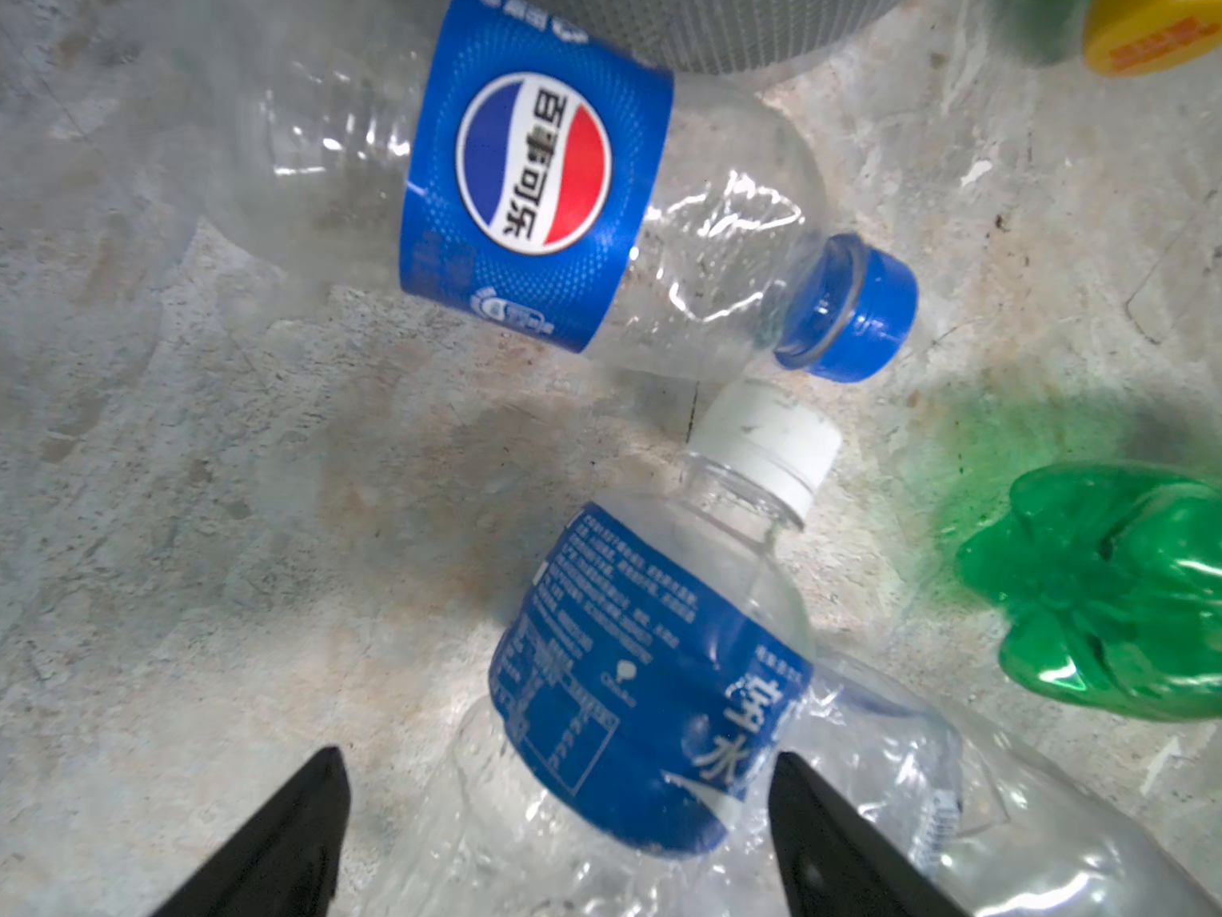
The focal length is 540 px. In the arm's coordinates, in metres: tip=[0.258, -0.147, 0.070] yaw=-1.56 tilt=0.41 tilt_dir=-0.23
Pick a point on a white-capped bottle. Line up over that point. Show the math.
White-capped bottle: at (648, 678)
Spot straight below the gripper: (547, 750)
Error right in the picture ≈ 0.018 m
Error up in the picture ≈ 0.014 m
Picture right, in the arm's axes = (cos(yaw), sin(yaw)) = (cos(-1.56), sin(-1.56)) = (0.011, -1.000)
Picture up, in the arm's axes = (-sin(yaw), cos(yaw)) = (1.000, 0.011)
Move = error right × picture right + error up × picture up = 0.018 × (0.011, -1.000) + 0.014 × (1.000, 0.011) = (0.014, -0.018) m
New position = tip + move = (0.258, -0.147) + (0.014, -0.018) = (0.272, -0.165) m
Length of the move = √(0.014² + (-0.018)²) = 0.023 m
Lined up to begin with (within 0.02 m)? 0.023 ≥ 0.02, so no
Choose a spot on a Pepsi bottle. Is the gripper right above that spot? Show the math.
Pepsi bottle: at (530, 170)
Spot straight below the gripper: (547, 750)
Error right in the picture ≈ -0.003 m
Error up in the picture ≈ 0.098 m
Picture right, in the arm's axes = (cos(yaw), sin(yaw)) = (cos(-1.56), sin(-1.56)) = (0.011, -1.000)
Picture up, in the arm's axes = (-sin(yaw), cos(yaw)) = (1.000, 0.011)
Move = error right × picture right + error up × picture up = -0.003 × (0.011, -1.000) + 0.098 × (1.000, 0.011) = (0.098, 0.004) m
New position = tip + move = (0.258, -0.147) + (0.098, 0.004) = (0.356, -0.143) m
Length of the move = √(0.098² + 0.004²) = 0.098 m
Lined up (within 0.02 m)? 0.098 ≥ 0.02, so no
